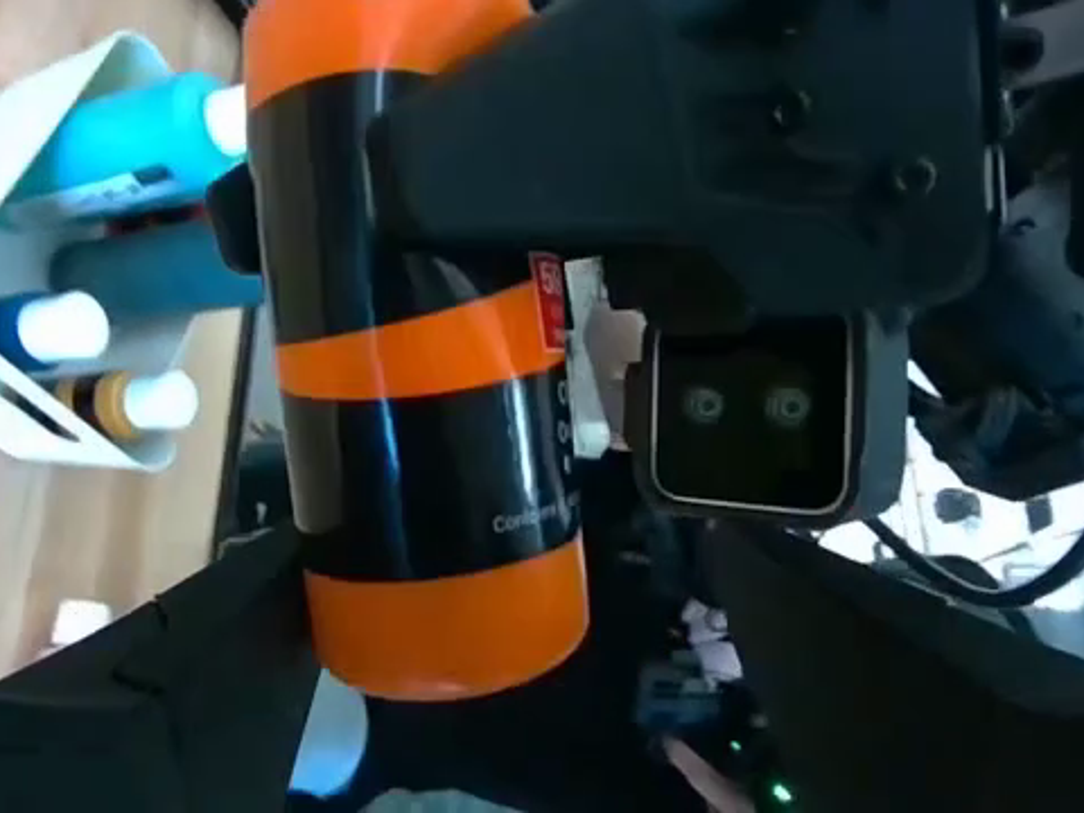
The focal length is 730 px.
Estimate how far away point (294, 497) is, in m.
0.086
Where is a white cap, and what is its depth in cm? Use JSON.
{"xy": [62, 328], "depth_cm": 29.1}
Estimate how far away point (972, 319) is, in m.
0.172
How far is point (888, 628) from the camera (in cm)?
7.0
